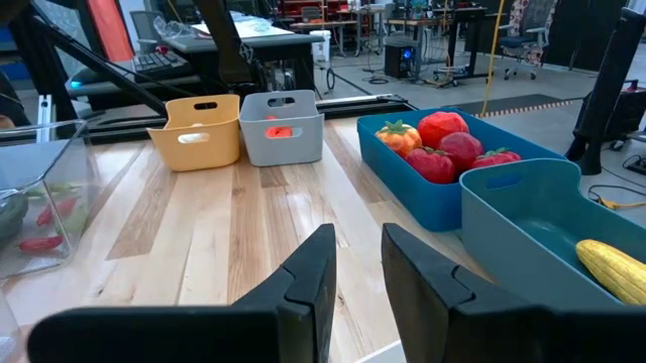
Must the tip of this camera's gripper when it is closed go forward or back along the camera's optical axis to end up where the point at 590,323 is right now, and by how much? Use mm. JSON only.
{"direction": "back", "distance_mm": 75}

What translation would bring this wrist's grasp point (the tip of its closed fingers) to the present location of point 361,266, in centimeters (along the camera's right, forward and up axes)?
(2.3, 22.4, -6.4)

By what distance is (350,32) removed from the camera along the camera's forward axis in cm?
578.5

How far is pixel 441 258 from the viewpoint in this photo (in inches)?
3.06

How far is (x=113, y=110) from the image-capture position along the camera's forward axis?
934 mm

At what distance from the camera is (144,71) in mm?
917

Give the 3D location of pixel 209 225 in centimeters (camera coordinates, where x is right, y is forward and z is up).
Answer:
(-14.8, 40.6, -5.0)

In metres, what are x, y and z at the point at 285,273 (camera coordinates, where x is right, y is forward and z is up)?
(-0.009, 0.070, -0.019)

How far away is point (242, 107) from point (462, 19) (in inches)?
204.36

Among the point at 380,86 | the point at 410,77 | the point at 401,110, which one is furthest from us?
the point at 410,77

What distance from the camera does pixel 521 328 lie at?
0.041m

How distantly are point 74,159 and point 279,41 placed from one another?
83.3 centimetres

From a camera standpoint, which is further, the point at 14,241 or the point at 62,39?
the point at 62,39

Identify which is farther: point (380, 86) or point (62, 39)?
point (380, 86)

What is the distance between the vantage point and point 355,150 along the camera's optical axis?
23.58 inches

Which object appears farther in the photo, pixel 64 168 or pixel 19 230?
pixel 64 168

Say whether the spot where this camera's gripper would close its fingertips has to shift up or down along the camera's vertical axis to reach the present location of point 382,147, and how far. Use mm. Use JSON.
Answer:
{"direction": "up", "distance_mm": 70}

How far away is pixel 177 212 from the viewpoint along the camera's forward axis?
435mm

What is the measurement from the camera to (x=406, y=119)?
0.569 m

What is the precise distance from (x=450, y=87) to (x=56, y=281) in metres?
5.195

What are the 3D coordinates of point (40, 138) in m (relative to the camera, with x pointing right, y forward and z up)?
(-0.411, 0.462, 0.066)

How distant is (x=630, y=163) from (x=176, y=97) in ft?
10.142

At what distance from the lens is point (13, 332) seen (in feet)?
0.903

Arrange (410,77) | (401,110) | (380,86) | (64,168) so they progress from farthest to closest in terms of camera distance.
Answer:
(410,77)
(380,86)
(401,110)
(64,168)

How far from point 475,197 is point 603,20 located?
655.6cm

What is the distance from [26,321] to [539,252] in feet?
1.399

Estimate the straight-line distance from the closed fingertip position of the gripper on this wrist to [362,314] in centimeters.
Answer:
19.6
